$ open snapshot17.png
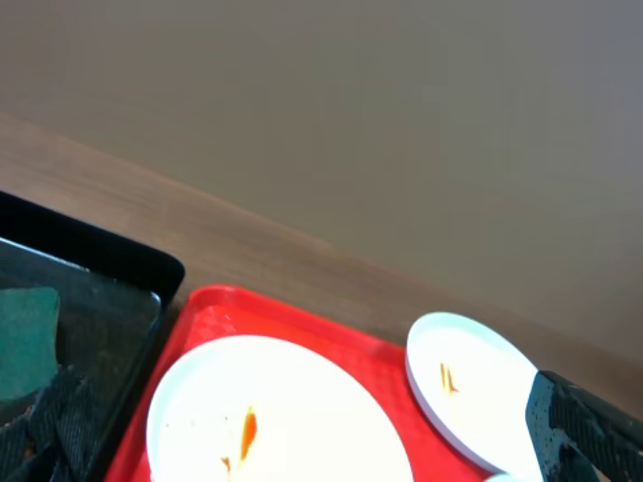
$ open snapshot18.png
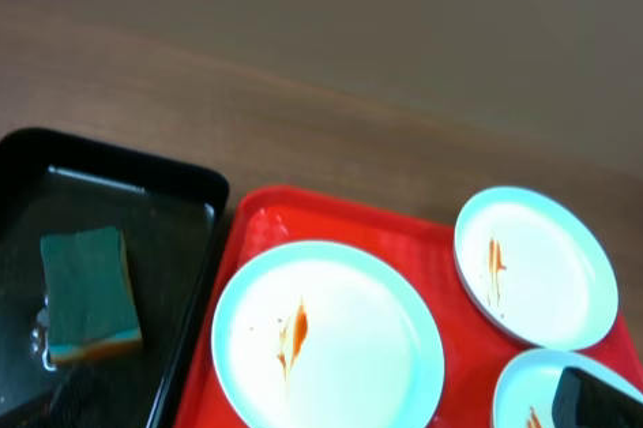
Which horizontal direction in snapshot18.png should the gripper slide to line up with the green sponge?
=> left
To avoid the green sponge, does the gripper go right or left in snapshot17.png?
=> right
